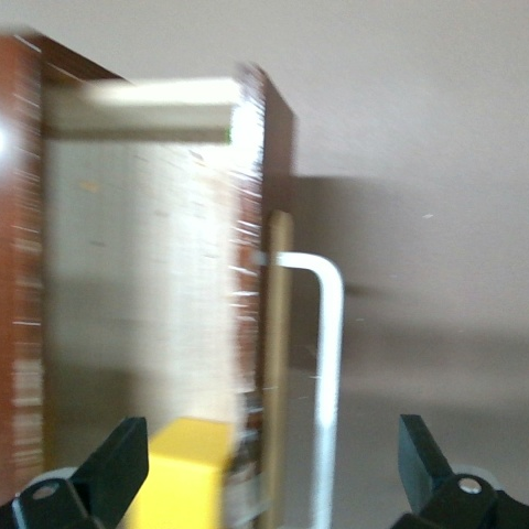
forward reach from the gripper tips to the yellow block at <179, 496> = 3.6 cm
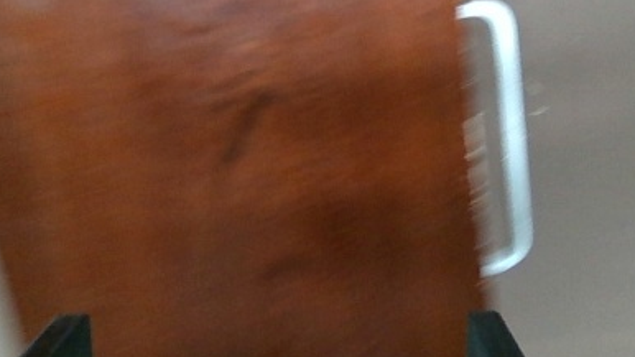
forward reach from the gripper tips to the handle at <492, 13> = 34.9 cm
